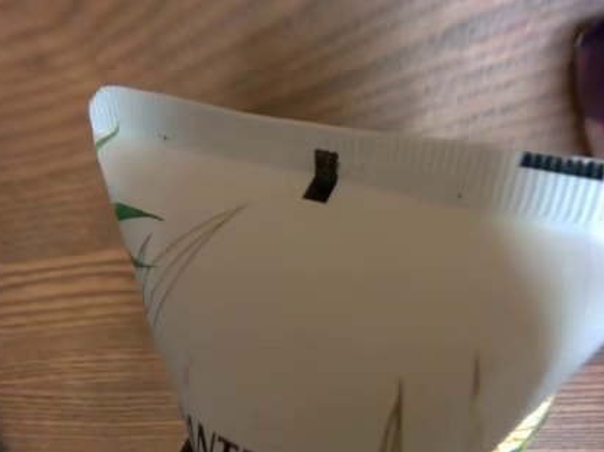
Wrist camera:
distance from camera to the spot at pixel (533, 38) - 166 mm.
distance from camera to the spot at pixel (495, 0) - 164 mm.
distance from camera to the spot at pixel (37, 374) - 249 mm.
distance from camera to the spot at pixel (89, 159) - 206 mm.
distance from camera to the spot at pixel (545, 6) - 162 mm.
